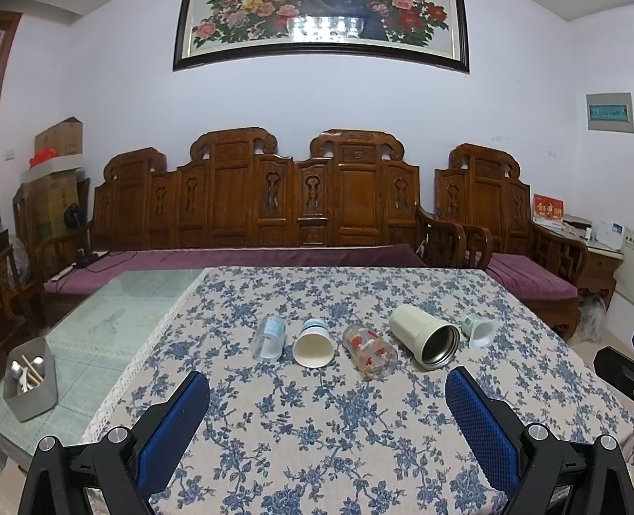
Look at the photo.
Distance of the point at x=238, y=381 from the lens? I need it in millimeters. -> Depth: 450 millimeters.
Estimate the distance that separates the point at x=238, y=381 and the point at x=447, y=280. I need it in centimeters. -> Estimated: 70.7 centimeters.
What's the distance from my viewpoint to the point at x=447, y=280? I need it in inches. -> 34.3 inches.
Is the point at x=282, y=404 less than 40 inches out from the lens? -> Yes
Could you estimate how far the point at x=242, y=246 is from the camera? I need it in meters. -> Close to 1.614 meters.
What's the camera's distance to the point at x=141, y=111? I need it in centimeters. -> It's 149.5 centimeters away.
